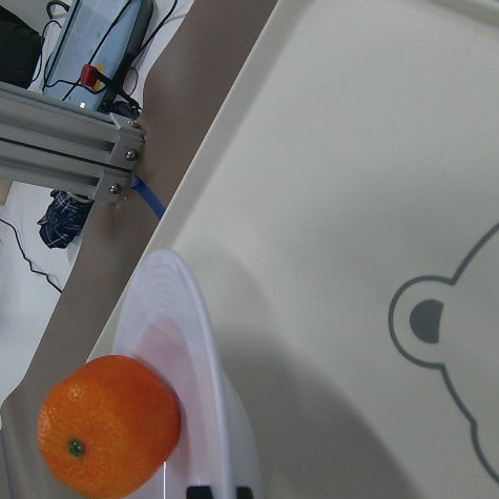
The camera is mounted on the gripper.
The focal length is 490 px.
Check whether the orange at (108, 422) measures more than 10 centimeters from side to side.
nope
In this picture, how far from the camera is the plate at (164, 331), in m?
That's 0.229 meters.
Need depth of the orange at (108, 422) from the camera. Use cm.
Its depth is about 19.6 centimeters.
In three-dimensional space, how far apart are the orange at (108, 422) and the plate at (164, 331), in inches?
Somewhere around 2.0 inches.
